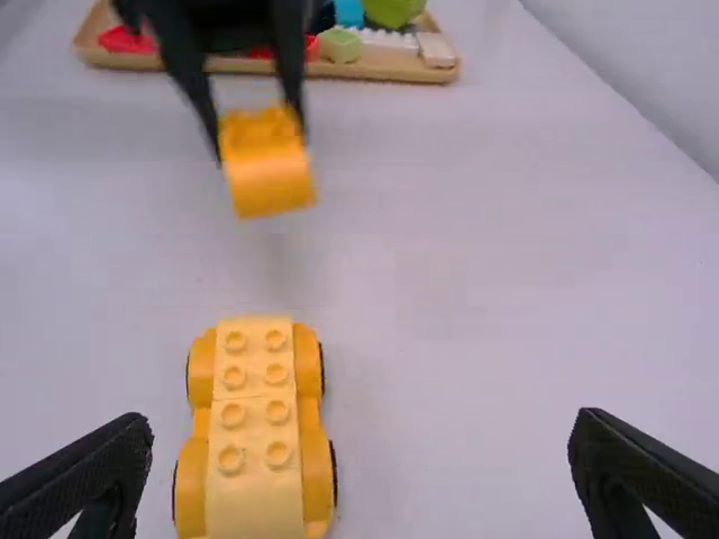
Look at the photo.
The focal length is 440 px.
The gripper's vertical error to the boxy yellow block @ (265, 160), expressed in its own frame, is 38 millimetres up.
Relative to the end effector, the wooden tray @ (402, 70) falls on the right.
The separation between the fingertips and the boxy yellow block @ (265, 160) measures 117 millimetres.
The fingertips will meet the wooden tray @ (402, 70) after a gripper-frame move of 39 millimetres right, 65 millimetres up and 416 millimetres forward.
